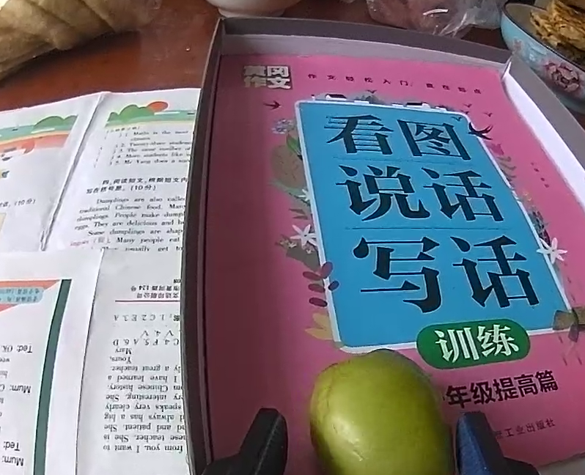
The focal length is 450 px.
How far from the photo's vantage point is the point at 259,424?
0.344ft

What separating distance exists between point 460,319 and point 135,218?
0.508 ft

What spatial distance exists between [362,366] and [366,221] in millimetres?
100

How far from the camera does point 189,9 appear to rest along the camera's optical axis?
39.3cm

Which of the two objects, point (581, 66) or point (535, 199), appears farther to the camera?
point (581, 66)

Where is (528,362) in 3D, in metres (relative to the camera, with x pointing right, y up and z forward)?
(0.095, -0.049, 0.160)

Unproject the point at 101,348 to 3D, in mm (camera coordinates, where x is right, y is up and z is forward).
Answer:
(-77, -40, 164)

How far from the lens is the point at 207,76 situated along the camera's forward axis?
0.232 meters

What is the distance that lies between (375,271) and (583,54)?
1.034 feet

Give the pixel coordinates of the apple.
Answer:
[376, 434]

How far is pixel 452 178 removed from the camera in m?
0.231

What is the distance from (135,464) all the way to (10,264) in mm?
116

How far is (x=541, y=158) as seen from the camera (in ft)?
0.851

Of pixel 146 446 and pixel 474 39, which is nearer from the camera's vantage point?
pixel 146 446

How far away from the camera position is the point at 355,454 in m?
0.100

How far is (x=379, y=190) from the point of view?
0.218m

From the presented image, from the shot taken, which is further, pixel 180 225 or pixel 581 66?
pixel 581 66

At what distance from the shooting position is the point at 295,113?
0.259 meters

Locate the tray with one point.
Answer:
(199, 244)
